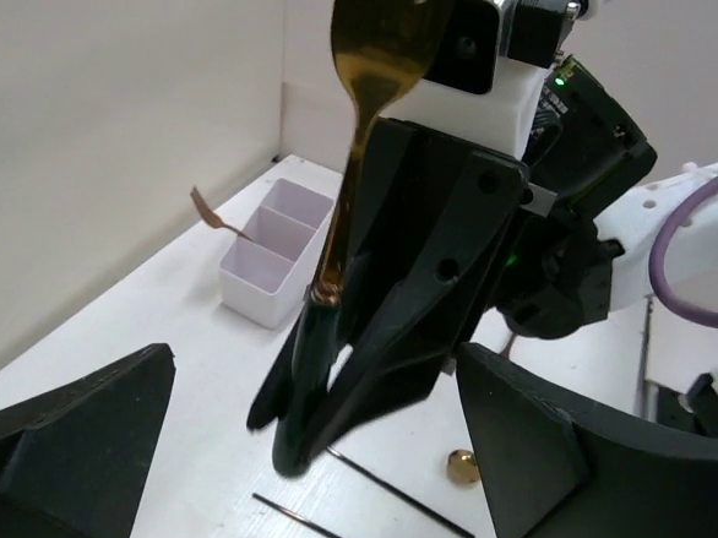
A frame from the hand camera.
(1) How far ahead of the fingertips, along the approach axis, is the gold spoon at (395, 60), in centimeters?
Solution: Approximately 3.1cm.
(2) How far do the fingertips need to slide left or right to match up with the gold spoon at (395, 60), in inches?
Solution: 0.8in right.
